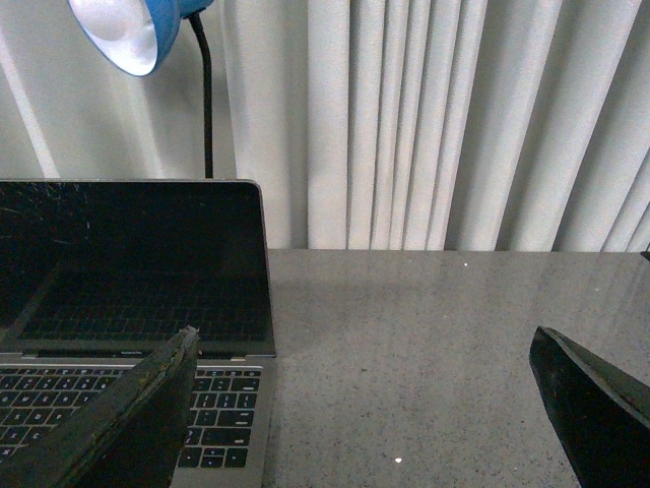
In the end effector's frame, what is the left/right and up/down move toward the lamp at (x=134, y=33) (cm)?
The sideways and vertical offset from the gripper's axis to the lamp at (x=134, y=33) is 17.5 cm to the left and 5.8 cm up.
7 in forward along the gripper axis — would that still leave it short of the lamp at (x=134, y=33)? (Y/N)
Y
